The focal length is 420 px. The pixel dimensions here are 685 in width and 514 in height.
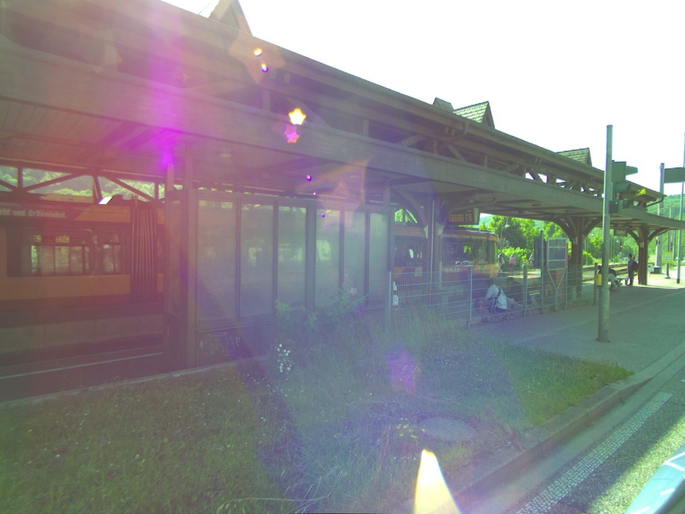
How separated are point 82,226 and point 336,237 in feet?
30.0

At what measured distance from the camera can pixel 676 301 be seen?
14420 millimetres

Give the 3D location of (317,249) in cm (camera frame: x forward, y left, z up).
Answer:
(651, 39, 12)

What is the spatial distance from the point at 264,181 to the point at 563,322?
7.43m

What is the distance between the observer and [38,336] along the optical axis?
31.0 ft

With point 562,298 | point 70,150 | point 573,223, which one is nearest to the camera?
point 70,150

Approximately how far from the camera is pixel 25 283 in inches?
448

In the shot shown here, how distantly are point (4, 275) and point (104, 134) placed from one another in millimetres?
8554

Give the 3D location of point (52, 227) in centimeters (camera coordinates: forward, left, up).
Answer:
(1178, 810, 81)

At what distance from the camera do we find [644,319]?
10.3m

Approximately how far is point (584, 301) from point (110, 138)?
13.3 m

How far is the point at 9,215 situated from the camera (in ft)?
36.6

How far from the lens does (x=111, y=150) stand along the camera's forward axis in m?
5.85

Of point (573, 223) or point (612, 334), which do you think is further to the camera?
point (573, 223)

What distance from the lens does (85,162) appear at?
6805 mm

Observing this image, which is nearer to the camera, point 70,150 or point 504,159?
point 70,150

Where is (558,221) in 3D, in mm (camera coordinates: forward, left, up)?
(18059, -9136, 1457)

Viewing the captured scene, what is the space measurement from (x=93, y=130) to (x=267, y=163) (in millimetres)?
2632

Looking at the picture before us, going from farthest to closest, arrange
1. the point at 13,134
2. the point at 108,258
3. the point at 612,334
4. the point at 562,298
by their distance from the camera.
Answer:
the point at 108,258
the point at 562,298
the point at 612,334
the point at 13,134

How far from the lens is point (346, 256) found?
7100mm

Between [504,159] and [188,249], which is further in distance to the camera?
[504,159]

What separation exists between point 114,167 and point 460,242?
2161 cm

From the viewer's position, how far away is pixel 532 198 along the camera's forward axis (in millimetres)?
11645
